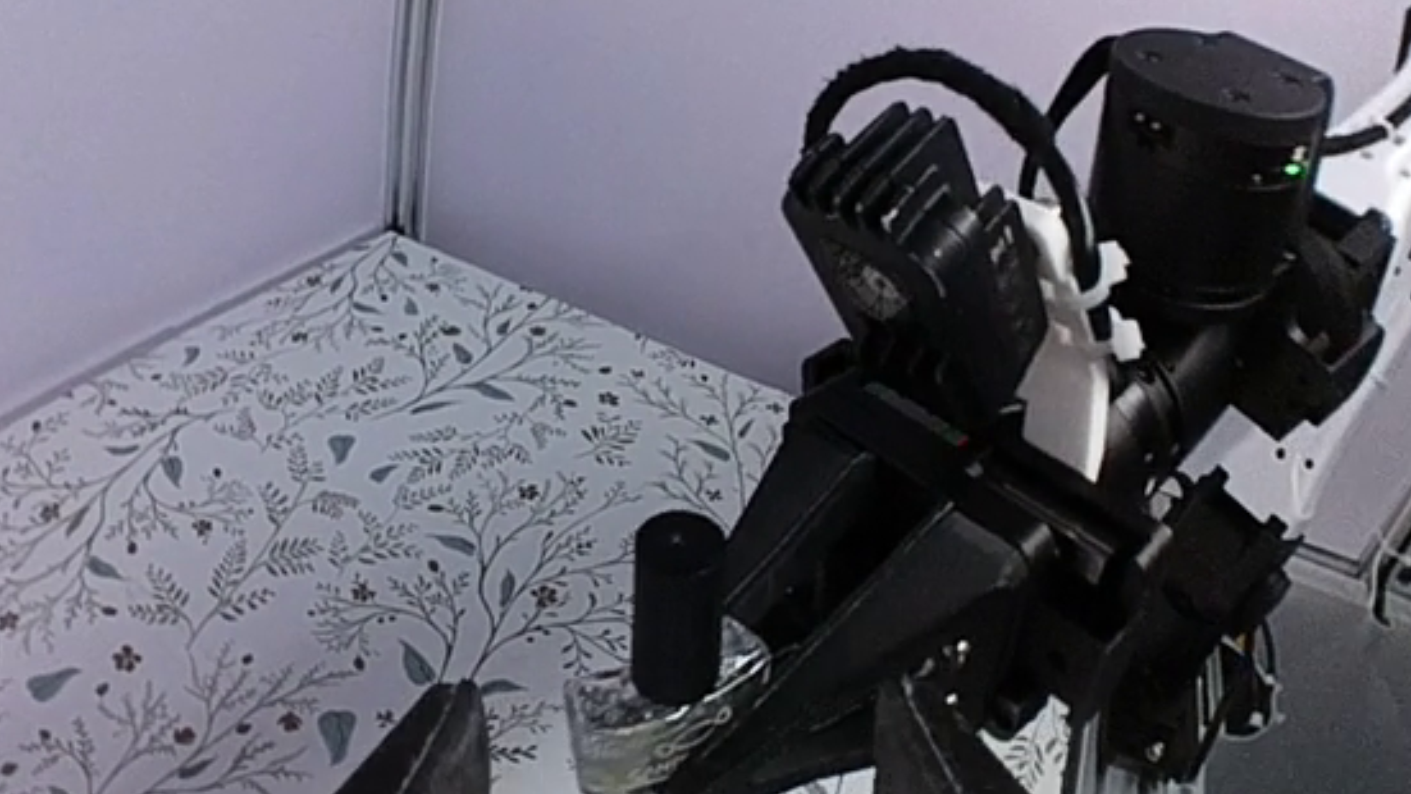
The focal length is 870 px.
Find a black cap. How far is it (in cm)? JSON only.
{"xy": [672, 628], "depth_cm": 13.3}
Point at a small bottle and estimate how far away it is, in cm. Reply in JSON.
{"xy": [638, 718], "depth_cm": 14.3}
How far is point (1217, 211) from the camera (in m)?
0.179
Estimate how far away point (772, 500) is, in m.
0.180
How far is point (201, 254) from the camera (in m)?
0.658
